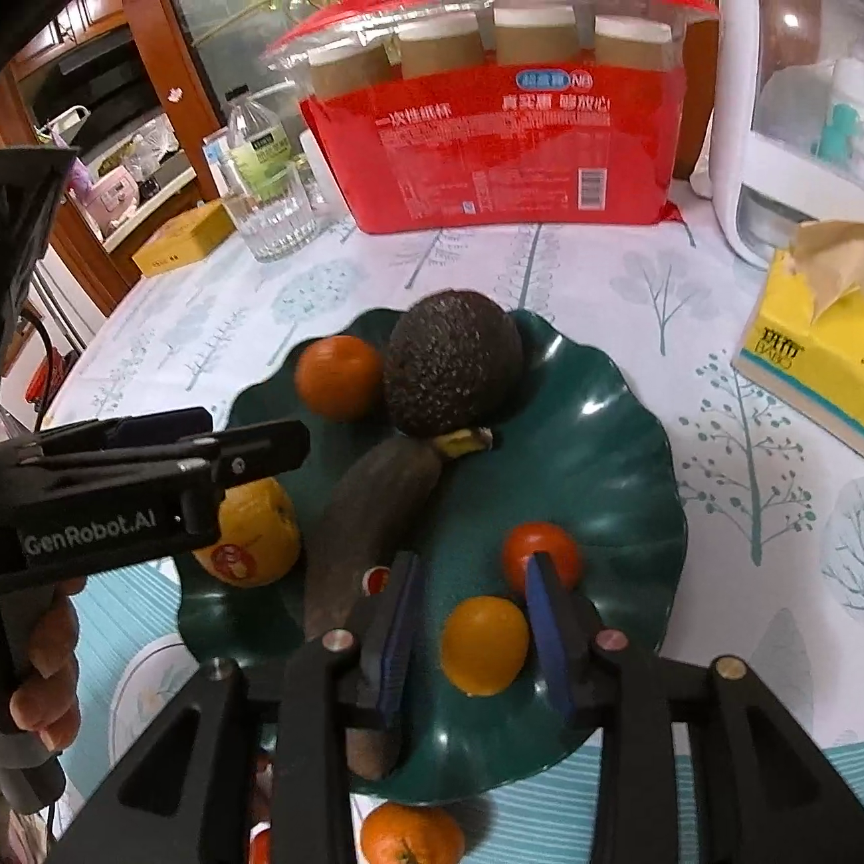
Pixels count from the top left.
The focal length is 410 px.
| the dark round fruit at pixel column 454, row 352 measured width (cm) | 6.2 |
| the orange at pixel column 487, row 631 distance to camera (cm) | 12.8 |
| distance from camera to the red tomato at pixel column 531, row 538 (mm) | 145 |
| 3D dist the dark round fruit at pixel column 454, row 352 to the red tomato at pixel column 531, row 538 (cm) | 8.1 |
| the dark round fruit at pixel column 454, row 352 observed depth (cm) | 16.5 |
